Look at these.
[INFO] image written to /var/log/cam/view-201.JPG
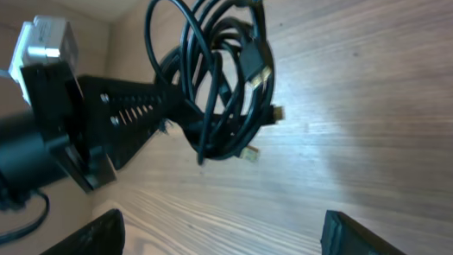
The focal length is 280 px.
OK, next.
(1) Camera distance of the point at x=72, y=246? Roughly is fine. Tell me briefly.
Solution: Looks like 7 centimeters.
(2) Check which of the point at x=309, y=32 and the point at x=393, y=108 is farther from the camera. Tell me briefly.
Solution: The point at x=309, y=32, by depth.
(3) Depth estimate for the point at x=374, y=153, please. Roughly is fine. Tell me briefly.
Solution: Roughly 30 centimeters.
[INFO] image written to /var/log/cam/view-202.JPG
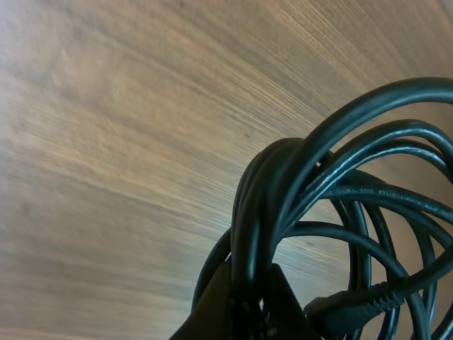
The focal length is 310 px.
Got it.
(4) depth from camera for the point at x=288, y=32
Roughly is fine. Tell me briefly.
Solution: It's about 30 centimeters away.
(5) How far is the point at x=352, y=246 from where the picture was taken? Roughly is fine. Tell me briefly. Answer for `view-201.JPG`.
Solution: 8 centimeters from the camera.
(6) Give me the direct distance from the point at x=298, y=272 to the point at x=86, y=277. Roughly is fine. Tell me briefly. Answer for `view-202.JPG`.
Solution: Roughly 23 centimeters in a straight line.
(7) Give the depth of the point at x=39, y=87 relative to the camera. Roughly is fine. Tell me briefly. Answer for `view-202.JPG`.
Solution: It's 23 centimeters away.
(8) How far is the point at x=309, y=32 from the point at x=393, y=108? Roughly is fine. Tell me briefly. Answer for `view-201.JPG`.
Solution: I'd say 15 centimeters.
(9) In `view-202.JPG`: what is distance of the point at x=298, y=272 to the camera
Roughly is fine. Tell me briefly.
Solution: The depth is 36 centimeters.
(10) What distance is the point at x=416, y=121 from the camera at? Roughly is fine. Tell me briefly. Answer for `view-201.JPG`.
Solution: 27 centimeters or so.
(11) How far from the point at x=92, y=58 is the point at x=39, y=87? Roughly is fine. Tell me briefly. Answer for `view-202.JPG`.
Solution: roughly 4 centimeters
